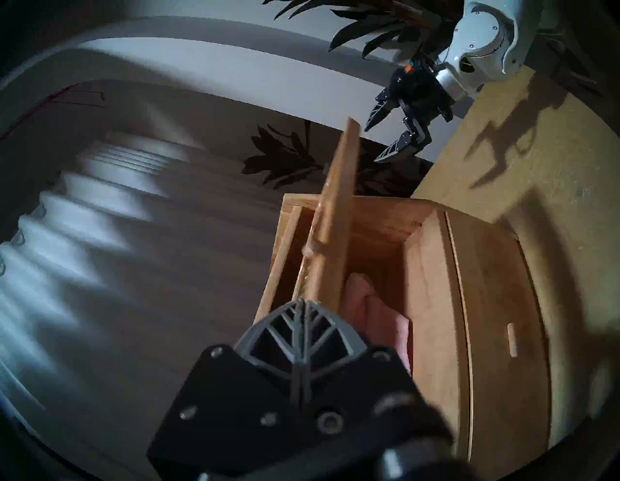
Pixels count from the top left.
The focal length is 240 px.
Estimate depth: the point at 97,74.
roughly 863 mm
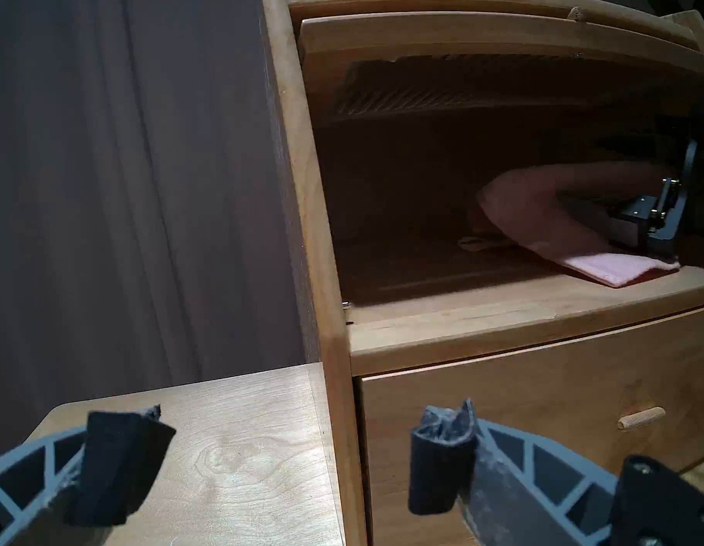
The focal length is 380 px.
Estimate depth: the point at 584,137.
roughly 489 mm
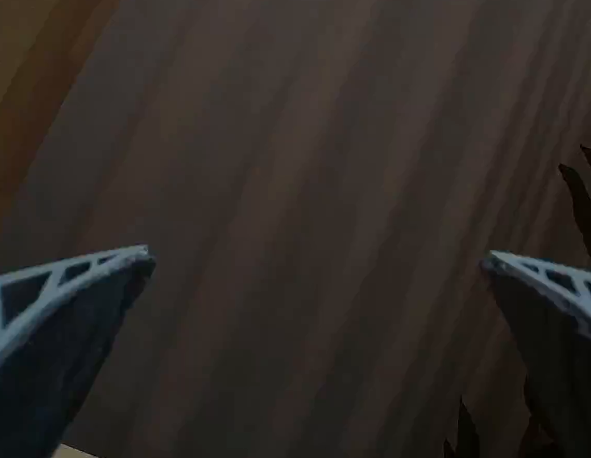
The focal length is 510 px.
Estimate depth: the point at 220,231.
roughly 1000 mm
